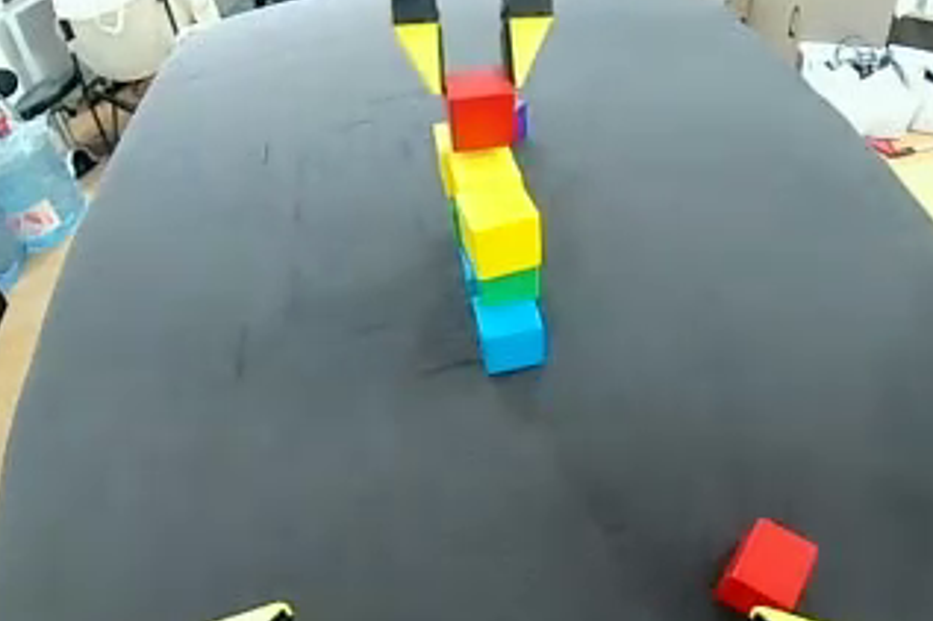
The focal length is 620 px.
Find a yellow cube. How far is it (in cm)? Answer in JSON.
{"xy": [498, 216], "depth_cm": 26.0}
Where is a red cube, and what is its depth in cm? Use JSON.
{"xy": [766, 575], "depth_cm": 22.7}
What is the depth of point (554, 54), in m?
0.529
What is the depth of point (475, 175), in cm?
27.8
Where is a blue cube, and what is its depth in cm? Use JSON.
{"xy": [510, 331], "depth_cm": 30.1}
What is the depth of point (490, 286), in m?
0.287
